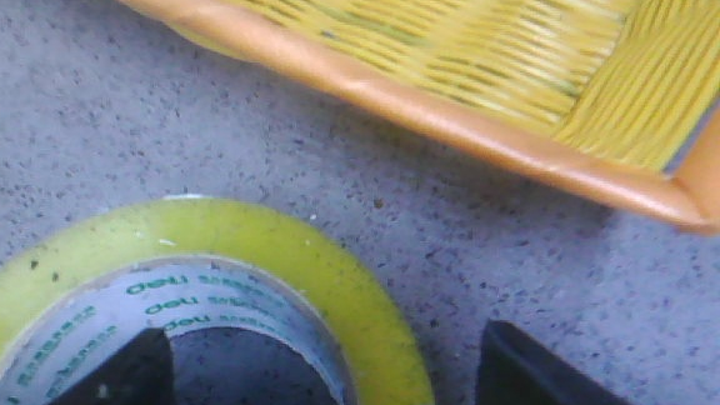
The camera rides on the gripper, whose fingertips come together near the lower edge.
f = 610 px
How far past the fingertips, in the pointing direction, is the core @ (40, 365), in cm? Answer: 1.9 centimetres or so.
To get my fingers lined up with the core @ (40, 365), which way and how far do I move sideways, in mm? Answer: Probably 60 millimetres left.
